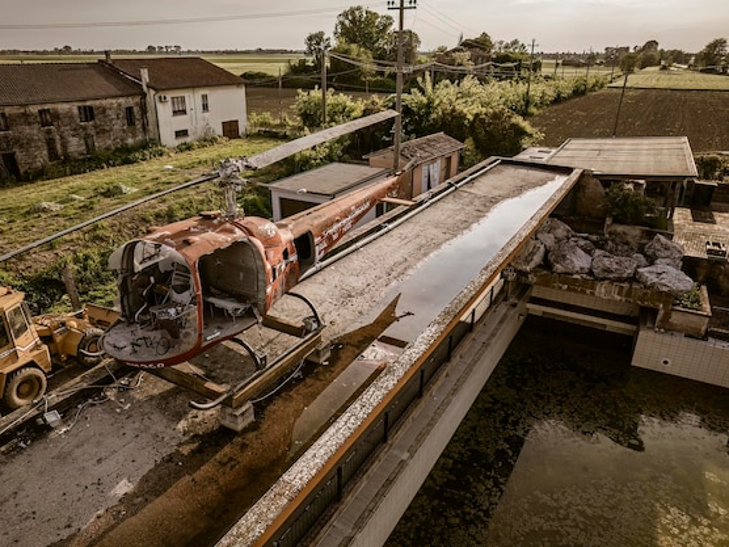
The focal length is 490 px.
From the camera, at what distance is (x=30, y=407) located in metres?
7.85

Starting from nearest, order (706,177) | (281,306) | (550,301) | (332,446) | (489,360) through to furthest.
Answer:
(332,446) < (281,306) < (489,360) < (550,301) < (706,177)

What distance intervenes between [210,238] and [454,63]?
72.3 meters

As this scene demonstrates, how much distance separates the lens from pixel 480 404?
14.3 metres

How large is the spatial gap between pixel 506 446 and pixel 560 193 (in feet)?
29.3

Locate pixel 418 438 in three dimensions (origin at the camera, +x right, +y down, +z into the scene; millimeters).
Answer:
(1106, 3366, 10038)

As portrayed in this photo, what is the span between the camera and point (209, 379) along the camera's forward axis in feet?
29.6

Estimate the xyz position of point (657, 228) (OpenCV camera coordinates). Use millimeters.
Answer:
(11272, -1715, 19138)

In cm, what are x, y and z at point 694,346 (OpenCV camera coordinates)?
(1023, 228, 1545)

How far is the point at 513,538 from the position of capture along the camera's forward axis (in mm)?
10459

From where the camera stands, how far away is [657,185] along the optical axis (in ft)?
74.1

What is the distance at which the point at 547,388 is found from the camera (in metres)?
15.2

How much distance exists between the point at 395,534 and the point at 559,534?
3.49 metres

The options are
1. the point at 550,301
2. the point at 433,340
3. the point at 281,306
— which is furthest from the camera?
the point at 550,301

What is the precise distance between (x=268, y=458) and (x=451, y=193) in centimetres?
1484

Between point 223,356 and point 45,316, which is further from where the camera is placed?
point 45,316

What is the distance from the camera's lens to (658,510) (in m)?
11.1

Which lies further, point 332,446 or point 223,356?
point 223,356

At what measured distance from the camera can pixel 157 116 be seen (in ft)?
121

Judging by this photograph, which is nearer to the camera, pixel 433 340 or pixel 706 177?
pixel 433 340

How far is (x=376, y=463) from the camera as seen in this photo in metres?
8.62

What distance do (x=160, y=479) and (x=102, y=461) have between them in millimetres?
1023

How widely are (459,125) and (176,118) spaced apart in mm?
21779
